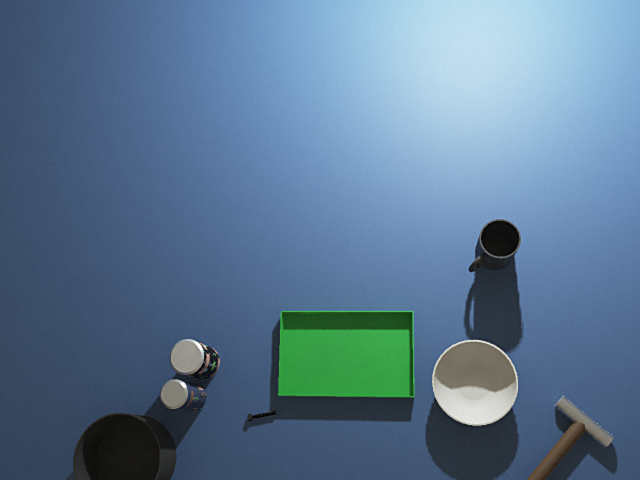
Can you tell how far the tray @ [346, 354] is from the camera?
5 feet
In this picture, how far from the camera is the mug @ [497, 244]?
5 feet
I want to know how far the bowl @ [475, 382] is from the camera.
5 feet
